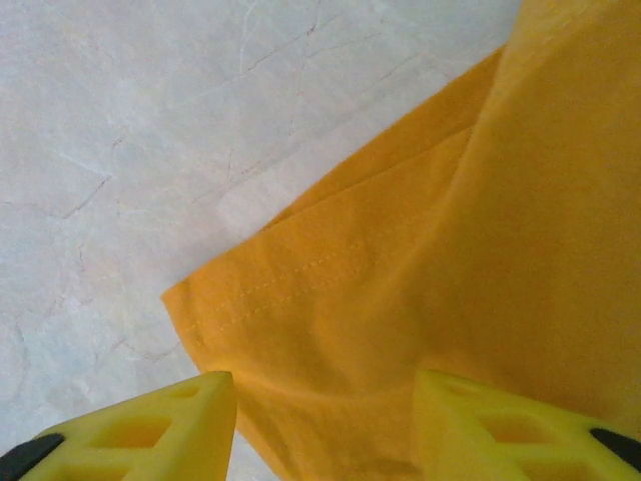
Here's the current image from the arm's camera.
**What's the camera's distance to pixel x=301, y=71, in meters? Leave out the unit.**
0.101

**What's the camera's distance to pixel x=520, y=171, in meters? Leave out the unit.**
0.083

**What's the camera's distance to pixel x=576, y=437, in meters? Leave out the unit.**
0.060

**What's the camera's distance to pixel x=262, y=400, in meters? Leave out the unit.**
0.133

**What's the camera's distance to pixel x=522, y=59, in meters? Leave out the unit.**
0.080

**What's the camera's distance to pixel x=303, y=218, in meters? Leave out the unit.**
0.112

